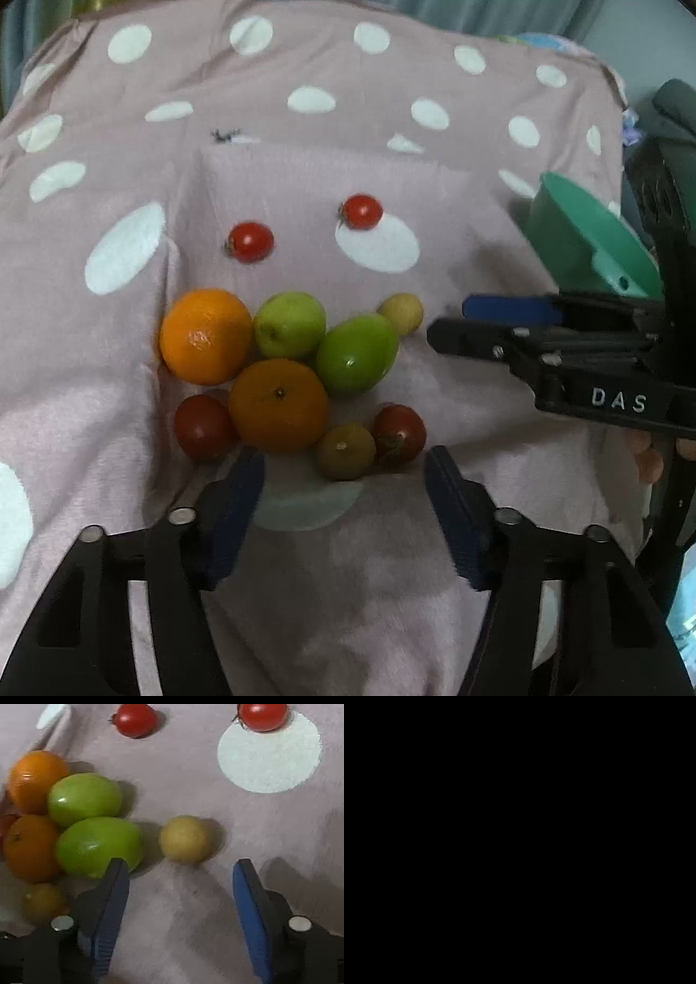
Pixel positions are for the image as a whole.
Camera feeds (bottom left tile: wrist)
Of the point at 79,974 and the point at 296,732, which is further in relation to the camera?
the point at 296,732

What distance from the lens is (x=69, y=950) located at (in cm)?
7.7

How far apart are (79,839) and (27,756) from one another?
8.0 cm

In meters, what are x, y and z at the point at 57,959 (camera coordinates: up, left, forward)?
(-0.030, 0.029, 0.069)

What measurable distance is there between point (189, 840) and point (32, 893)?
0.314ft

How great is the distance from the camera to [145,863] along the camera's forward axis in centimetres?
17.1

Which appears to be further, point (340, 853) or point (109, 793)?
point (109, 793)

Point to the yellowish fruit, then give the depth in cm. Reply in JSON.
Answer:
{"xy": [186, 839], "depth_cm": 14.8}

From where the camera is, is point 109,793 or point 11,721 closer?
point 109,793

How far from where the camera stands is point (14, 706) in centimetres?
28.7

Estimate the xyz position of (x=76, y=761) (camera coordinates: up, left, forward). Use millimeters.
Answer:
(62, 75, 217)

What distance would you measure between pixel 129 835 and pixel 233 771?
0.077 m

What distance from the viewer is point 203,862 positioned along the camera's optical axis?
0.530 ft

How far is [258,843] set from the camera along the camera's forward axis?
0.513 ft

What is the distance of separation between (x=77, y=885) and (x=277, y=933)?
0.128 meters

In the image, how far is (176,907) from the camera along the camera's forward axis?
156 mm

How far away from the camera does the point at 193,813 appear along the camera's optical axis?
0.575 feet

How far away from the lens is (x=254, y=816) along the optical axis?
163 mm
